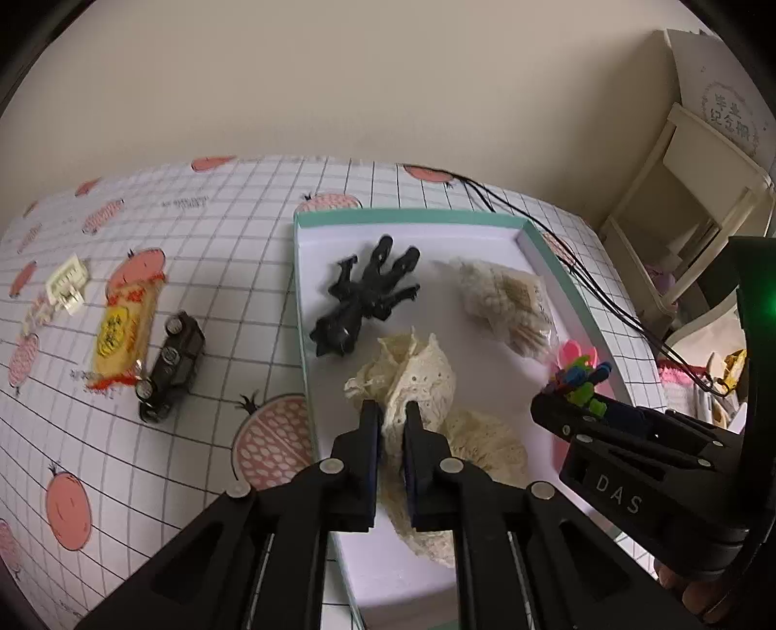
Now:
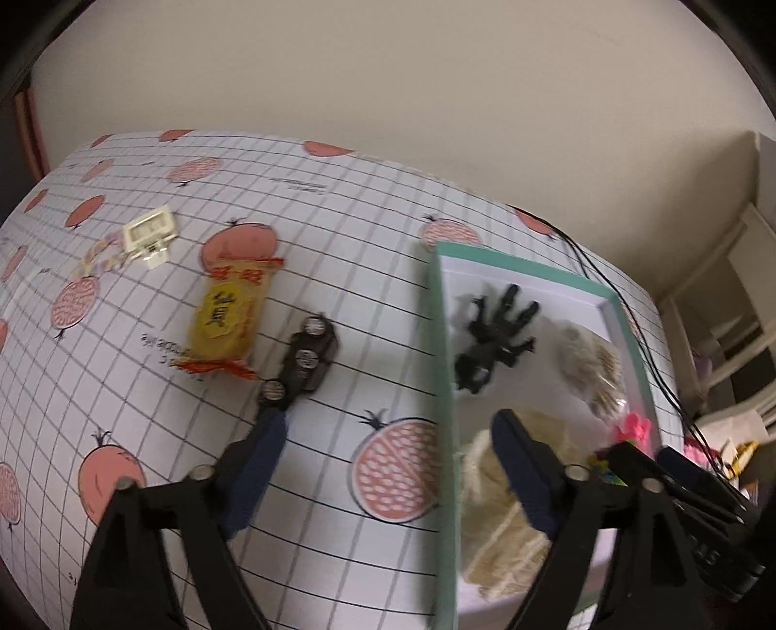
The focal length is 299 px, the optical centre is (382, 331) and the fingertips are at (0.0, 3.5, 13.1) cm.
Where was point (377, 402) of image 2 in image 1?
[250, 386]
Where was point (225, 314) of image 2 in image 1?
[115, 334]
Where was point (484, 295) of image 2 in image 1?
[355, 255]
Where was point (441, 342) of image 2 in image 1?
[298, 313]
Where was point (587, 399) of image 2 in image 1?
[504, 339]
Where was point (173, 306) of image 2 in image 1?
[88, 340]
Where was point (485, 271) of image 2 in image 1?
[359, 231]
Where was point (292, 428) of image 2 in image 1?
[179, 424]
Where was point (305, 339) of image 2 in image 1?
[172, 339]
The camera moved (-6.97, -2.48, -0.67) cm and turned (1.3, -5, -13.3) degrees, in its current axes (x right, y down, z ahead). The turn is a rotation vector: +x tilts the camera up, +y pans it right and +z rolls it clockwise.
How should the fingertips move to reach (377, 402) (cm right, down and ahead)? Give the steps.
In image 1: (250, 386)
Lens distortion: too large to triangulate
Estimated depth ≈ 18.3 cm
Right of the camera = (x − centre x) × depth ÷ focal length = (377 − 382) × 18.3 ÷ 299 = -0.3 cm
Down from the camera = (y − centre y) × depth ÷ focal length = (402 − 331) × 18.3 ÷ 299 = 4.3 cm
Offset = (right, down, depth) − fingertips = (-0.3, 4.3, 18.3) − (0.0, 3.5, 13.1) = (-0.3, 0.8, 5.2) cm
Would the fingertips close on that exact spot? no
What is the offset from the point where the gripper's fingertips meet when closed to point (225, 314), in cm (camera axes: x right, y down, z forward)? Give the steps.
In image 1: (115, 334)
Lens distortion: too large to triangulate
Estimated depth ≈ 16.4 cm
Right of the camera ≈ -9.6 cm
Down from the camera ≈ -1.1 cm
Offset = (right, down, depth) − fingertips = (-9.6, -1.1, 16.4) − (0.0, 3.5, 13.1) = (-9.6, -4.6, 3.3) cm
Would the fingertips close on that exact spot? no
